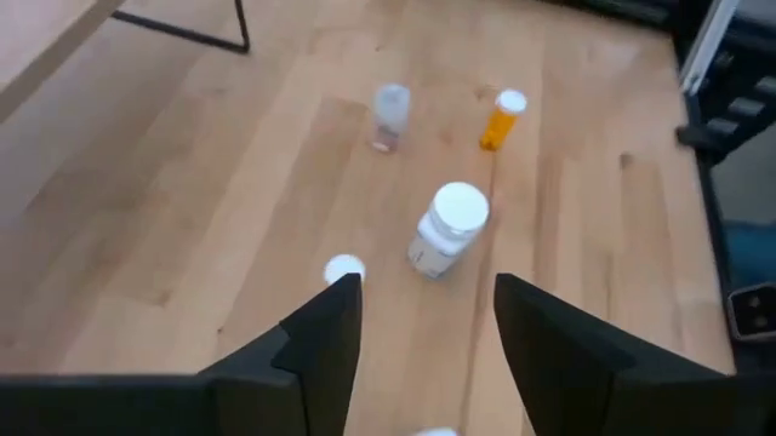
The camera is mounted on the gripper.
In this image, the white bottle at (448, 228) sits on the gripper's right.
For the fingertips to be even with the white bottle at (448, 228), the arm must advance 6 inches.
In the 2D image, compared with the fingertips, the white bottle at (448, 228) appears higher.
